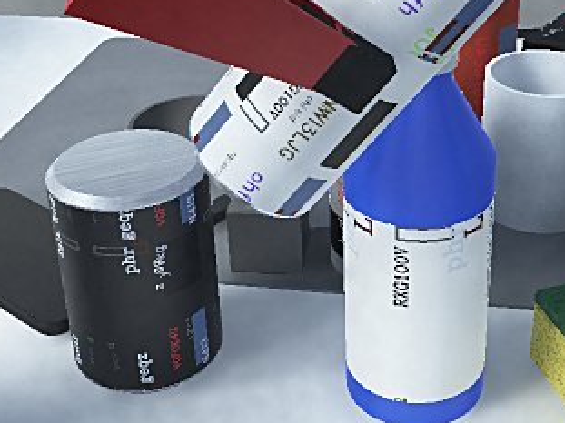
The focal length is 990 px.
Tell me the distance from the viewpoint to the mug seen at <544, 137>.
1: 97 cm 2: 56 cm
2
Let me know whether pixel <49, 238> is farther from the camera than 100 cm.
1: No 2: Yes
1
Tell me how far into the scene pixel <562, 291> sits, measured from the camera.
1: 76 cm 2: 120 cm 3: 30 cm 4: 48 cm
4
What is the depth value of pixel <453, 62>?
1: 39 cm 2: 24 cm
1
Need to know the nearer one: pixel <384, 396> or pixel <551, 256>.
1: pixel <384, 396> 2: pixel <551, 256>
1
Give me the range from the camera to pixel <162, 296>.
1: 46 cm 2: 173 cm 3: 90 cm
1
Depth estimate for pixel <231, 142>, please.
1: 32 cm 2: 12 cm 3: 20 cm 4: 7 cm
1
